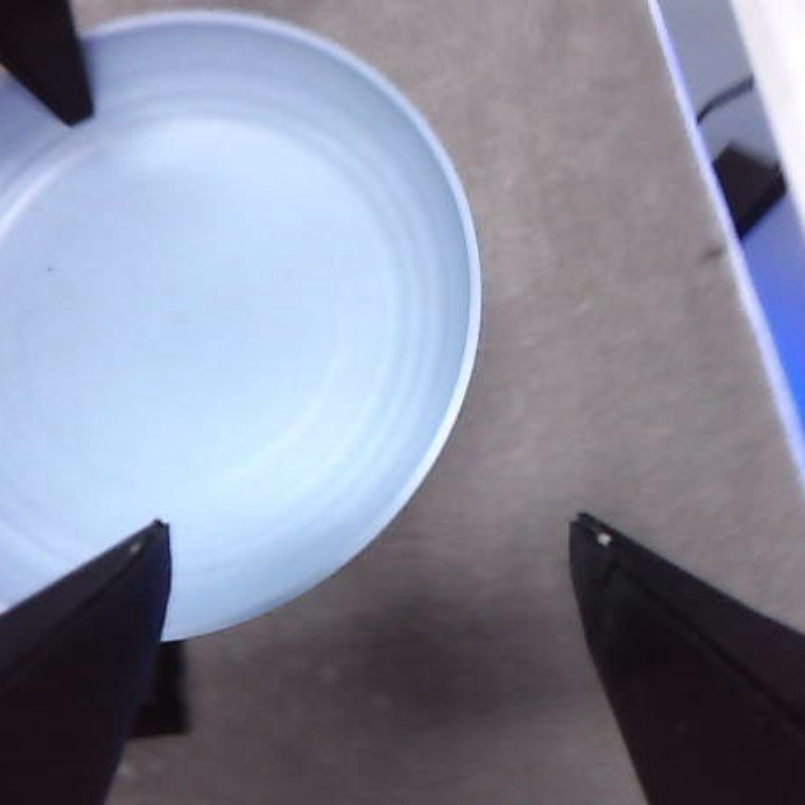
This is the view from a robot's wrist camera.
Q: Determine whether the gripper is lined up with the plate @ (188, 309) to a tolerance of 4 cm. Write 1 for yes and 0 for no.
A: 0
Q: From the tips of the fingers, how far forward along the approach axis is the plate @ (188, 309)? Round it.
A: 14 cm
